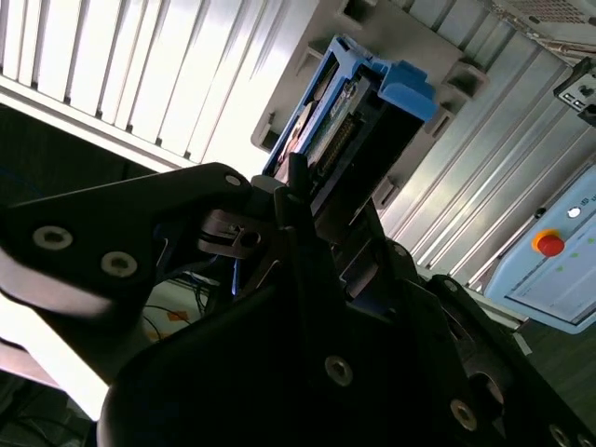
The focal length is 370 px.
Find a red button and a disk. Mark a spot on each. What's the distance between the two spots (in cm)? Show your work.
Red button: pixel (549, 244), depth ≈ 48.4 cm
Disk: pixel (358, 108), depth ≈ 13.0 cm
Offset in the image plane ≈ 32.1 cm
Depth offset = 48.4 − 13.0 = 35.4 cm
Straight-line distance = √(offset in the image plane² + depth offset²) = √(32.1² + 35.4²) = 47.8 cm
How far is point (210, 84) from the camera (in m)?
0.445
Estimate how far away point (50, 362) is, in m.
0.070
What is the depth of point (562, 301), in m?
0.573
